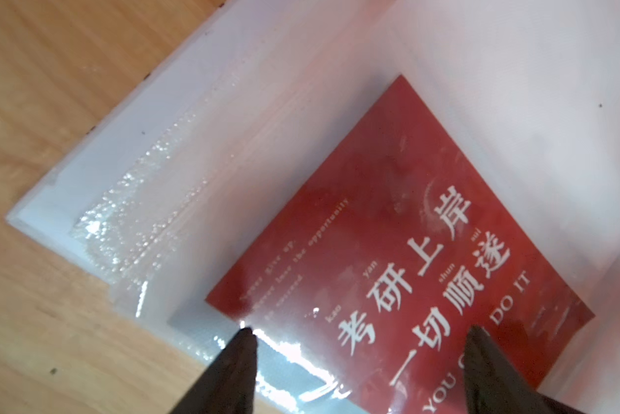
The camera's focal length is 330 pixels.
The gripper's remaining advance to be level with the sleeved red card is 3.9 centimetres.
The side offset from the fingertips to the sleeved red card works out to 1.6 centimetres right.
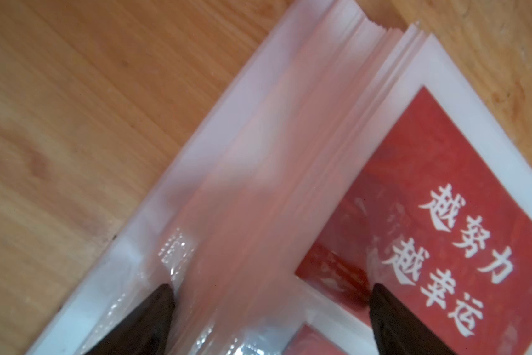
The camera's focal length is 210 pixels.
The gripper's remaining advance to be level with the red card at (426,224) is 1.7 centimetres.
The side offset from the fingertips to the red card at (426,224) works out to 7.4 centimetres right.
